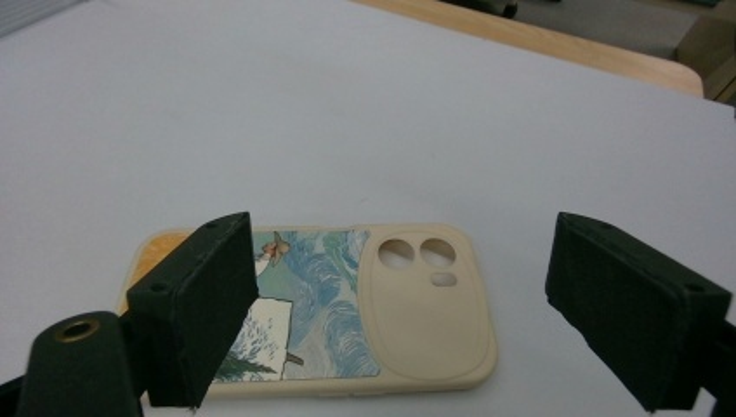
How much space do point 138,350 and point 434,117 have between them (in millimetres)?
243

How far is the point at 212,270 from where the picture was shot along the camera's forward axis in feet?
0.249

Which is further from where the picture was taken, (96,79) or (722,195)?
(96,79)

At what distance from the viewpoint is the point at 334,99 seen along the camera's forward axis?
28.1cm

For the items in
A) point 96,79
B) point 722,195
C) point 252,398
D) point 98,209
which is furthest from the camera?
point 96,79

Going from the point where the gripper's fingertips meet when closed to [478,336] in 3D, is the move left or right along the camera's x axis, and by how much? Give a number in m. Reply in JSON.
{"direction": "right", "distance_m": 0.040}

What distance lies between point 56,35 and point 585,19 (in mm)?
2045

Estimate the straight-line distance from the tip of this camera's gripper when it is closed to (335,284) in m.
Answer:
0.075

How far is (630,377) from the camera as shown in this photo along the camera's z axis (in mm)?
73

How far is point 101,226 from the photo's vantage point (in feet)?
0.676

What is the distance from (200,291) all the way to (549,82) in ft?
1.039

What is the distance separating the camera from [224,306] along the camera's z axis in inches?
3.17

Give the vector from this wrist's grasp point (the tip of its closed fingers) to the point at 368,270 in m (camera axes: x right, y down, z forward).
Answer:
(-0.008, 0.024, 0.071)

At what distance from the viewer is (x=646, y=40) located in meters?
1.636

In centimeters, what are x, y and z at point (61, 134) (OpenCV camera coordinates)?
(-20.4, -4.9, 24.9)

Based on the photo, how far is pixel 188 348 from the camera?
67mm

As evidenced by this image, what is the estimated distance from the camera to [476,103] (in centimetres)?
28.4

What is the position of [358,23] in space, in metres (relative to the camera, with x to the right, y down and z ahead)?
(-0.008, -0.173, 0.353)

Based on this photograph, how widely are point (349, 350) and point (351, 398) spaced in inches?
0.77

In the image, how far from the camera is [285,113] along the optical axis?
0.884 ft

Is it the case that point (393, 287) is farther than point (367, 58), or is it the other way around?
point (367, 58)

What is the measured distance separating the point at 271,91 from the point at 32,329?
0.656 ft

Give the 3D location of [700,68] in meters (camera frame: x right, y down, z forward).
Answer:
(1.182, -0.494, 1.330)

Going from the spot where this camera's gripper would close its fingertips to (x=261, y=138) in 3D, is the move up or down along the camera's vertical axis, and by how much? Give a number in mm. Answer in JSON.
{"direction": "up", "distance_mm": 53}

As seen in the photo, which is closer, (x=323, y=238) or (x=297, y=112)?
(x=323, y=238)

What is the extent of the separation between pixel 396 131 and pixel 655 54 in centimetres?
186.5

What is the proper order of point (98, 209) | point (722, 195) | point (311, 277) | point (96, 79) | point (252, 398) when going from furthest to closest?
1. point (96, 79)
2. point (722, 195)
3. point (98, 209)
4. point (311, 277)
5. point (252, 398)
